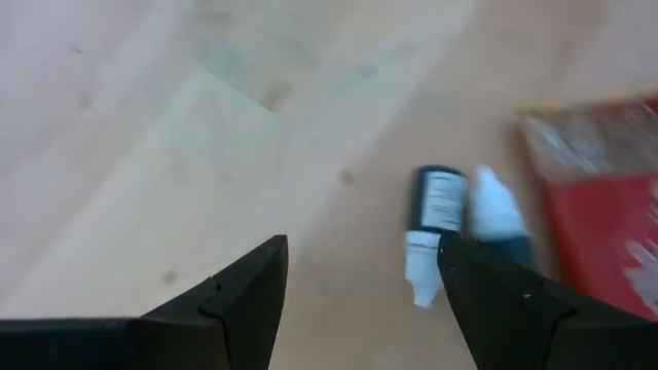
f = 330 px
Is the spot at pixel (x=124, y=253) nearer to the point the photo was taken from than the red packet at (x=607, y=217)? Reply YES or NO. NO.
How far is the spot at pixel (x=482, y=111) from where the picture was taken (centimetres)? 14.3 cm.
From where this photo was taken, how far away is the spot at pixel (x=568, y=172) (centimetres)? 12.1 cm.
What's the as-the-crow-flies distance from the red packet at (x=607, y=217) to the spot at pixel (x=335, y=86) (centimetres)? 11.7 cm.
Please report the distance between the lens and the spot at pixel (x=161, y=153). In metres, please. 0.156 m.
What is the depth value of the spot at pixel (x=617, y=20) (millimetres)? 146 mm.
